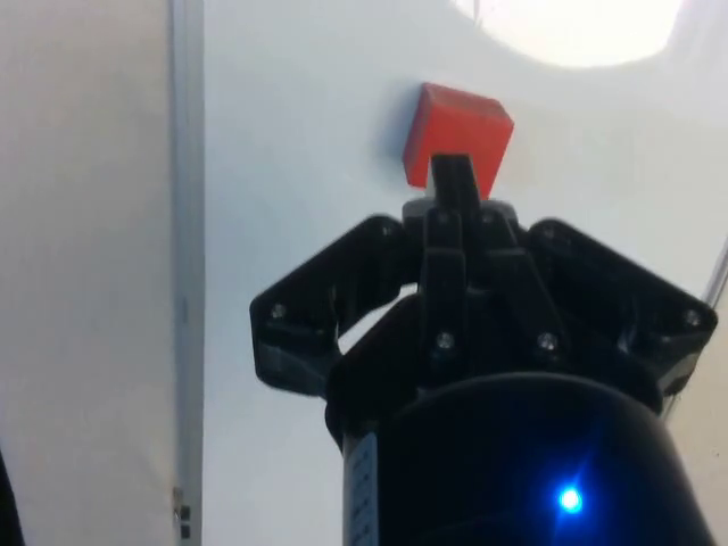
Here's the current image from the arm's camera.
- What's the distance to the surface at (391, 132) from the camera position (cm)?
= 43.7
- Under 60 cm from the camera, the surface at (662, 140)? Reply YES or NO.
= YES
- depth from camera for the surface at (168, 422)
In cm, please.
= 56.8
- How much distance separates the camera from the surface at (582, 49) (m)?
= 0.414
